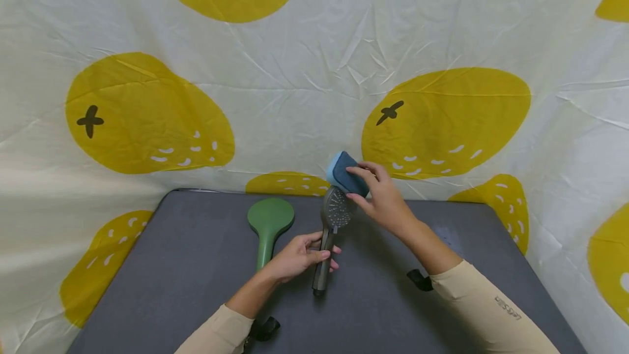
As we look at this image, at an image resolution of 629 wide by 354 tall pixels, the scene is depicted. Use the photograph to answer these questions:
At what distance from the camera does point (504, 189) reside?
2.078ft

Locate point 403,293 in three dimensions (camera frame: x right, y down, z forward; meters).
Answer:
(0.215, 0.294, 0.522)

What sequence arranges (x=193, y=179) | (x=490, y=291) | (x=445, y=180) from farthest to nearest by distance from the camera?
1. (x=193, y=179)
2. (x=445, y=180)
3. (x=490, y=291)

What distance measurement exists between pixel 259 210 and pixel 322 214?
24.6 centimetres

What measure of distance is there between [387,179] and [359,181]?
0.05 meters

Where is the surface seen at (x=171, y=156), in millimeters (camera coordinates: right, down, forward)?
(-363, -57, 607)

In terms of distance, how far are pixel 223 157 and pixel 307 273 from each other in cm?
37.9

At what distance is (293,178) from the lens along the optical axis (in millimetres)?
642

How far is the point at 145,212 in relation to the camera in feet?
2.10

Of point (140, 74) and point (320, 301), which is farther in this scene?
point (320, 301)

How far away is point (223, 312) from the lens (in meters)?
0.38

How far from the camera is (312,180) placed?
65.0cm

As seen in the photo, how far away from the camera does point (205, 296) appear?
0.52 meters

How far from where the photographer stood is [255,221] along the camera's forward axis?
0.61 metres

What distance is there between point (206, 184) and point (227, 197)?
78mm

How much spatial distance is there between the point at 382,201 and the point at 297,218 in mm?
577

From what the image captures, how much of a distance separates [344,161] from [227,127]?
27.3 cm

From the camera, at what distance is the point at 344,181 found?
1.407 ft

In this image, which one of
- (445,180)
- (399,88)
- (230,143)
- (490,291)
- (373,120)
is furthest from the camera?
(445,180)

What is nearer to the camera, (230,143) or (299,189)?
(230,143)

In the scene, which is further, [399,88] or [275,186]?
[275,186]

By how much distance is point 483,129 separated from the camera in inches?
19.17

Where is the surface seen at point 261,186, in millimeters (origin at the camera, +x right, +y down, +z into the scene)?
(-144, 35, 688)
